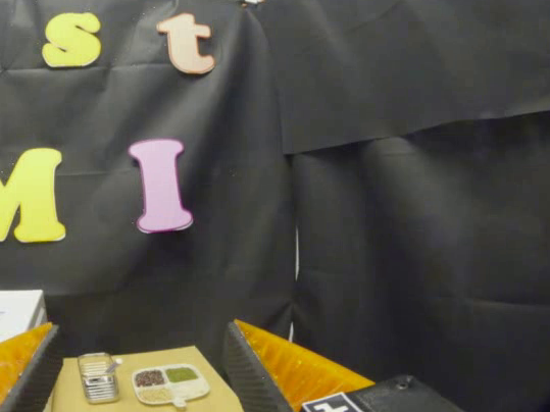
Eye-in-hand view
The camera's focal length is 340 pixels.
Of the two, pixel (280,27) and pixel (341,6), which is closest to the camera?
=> pixel (341,6)
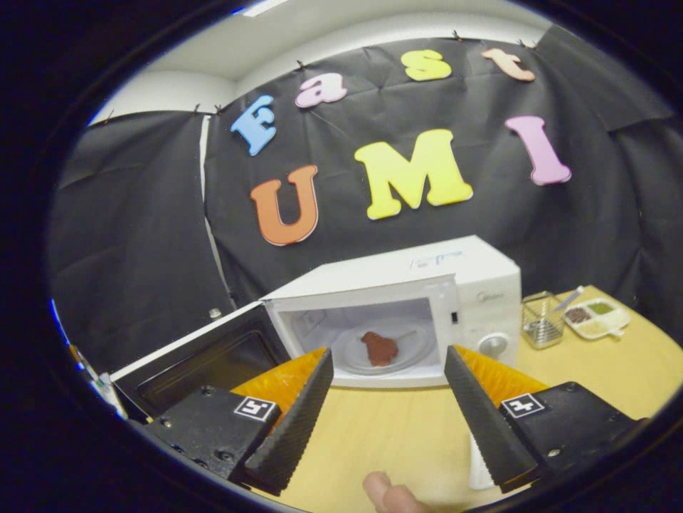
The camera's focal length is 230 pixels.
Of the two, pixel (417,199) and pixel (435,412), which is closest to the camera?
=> pixel (435,412)
